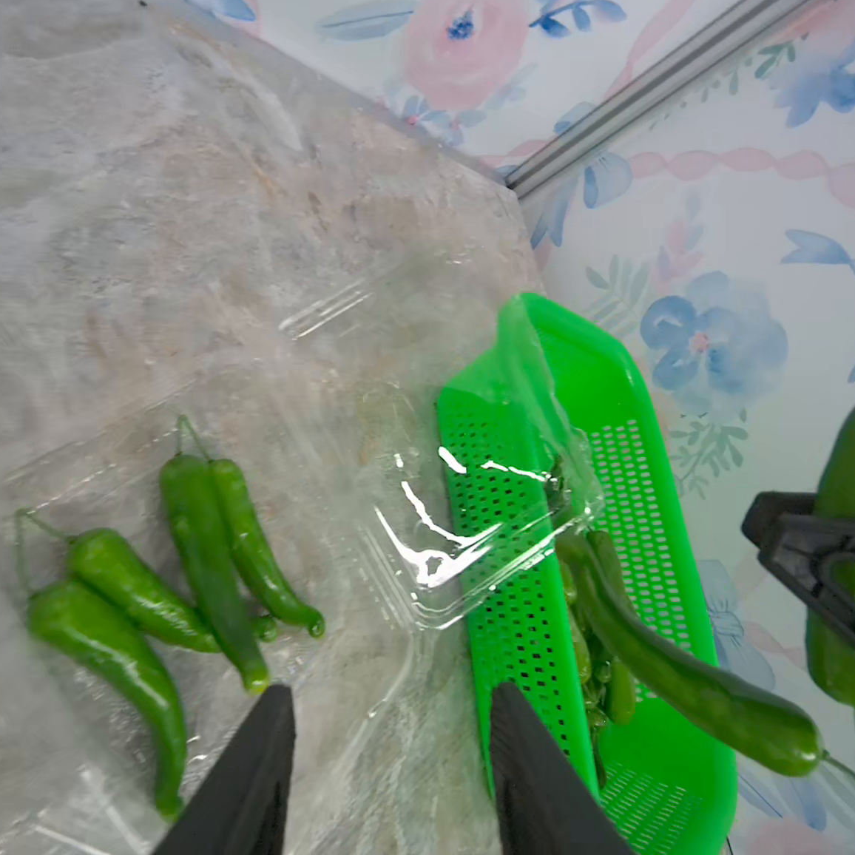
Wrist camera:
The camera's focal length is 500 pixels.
Seen from the gripper's frame, the fingertips reach the green basket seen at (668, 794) by moving 21.9 centimetres to the right, 34.0 centimetres down and 16.4 centimetres forward.
